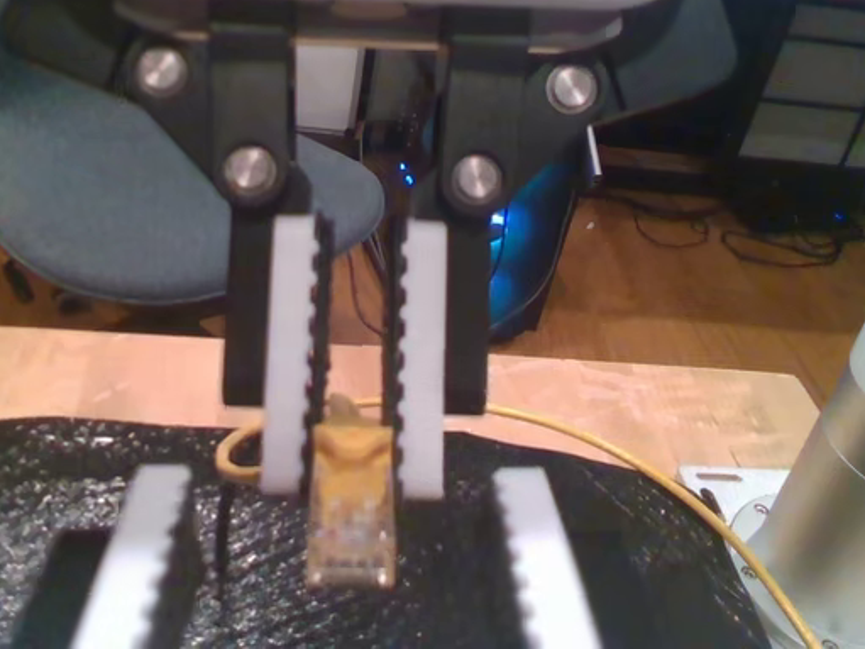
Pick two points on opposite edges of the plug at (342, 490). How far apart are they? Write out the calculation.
Actual span: about 1.1 cm
Endpoints: (312, 490), (393, 492)
Span in the image = sqrt((393 - 312)^2 + (492 - 490)^2) = 81 px
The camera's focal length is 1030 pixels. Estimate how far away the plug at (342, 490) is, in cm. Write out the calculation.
Depth = focal length * actual span / span in the image = 1030 * 1.1 / 81 = 14.0 cm
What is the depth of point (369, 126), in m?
2.216
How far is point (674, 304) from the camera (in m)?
2.250
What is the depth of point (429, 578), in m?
0.493
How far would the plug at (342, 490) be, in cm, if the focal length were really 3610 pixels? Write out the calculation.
Depth = focal length * actual span / span in the image = 3610 * 1.1 / 81 = 49.0 cm
